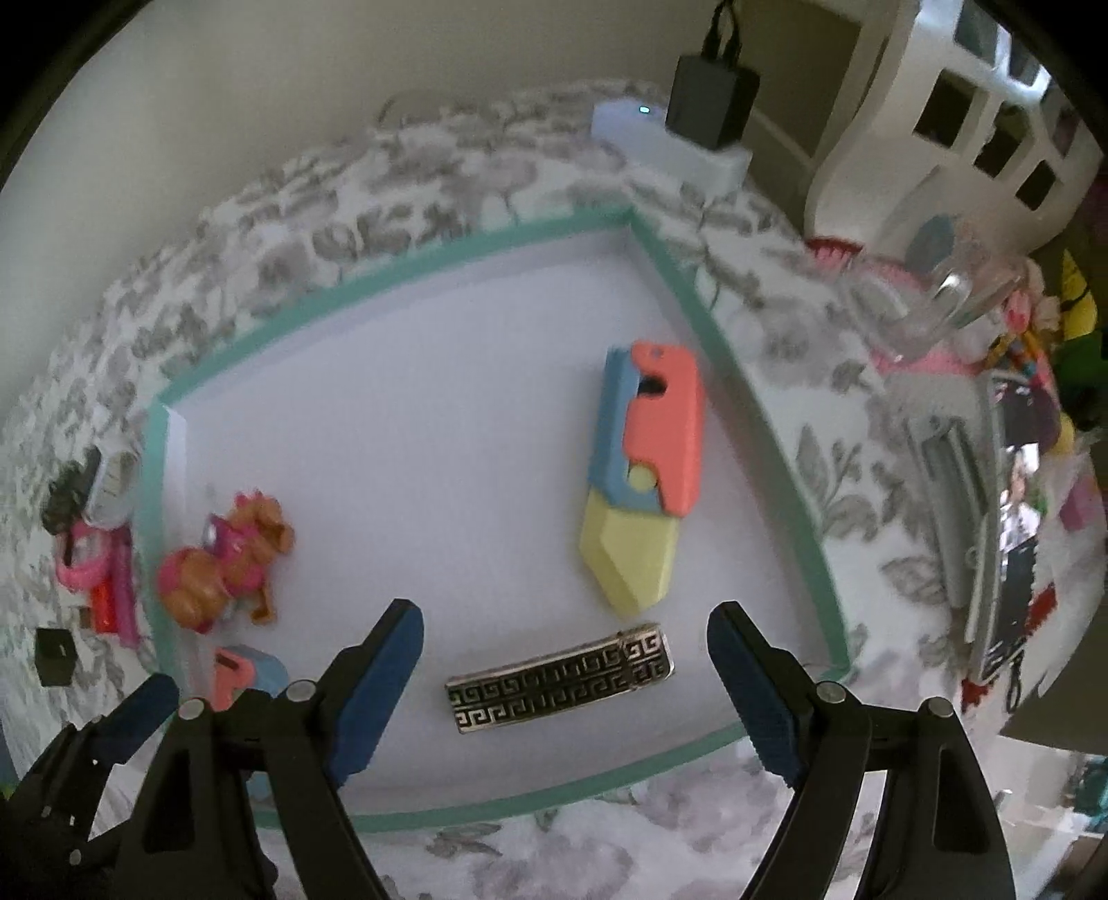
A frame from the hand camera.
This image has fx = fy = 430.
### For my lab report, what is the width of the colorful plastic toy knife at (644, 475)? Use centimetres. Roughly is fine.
around 4 cm

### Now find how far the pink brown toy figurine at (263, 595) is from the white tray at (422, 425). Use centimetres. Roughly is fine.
around 11 cm

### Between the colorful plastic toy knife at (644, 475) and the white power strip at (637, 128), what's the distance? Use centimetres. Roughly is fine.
around 25 cm

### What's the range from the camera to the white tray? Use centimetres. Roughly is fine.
around 18 cm

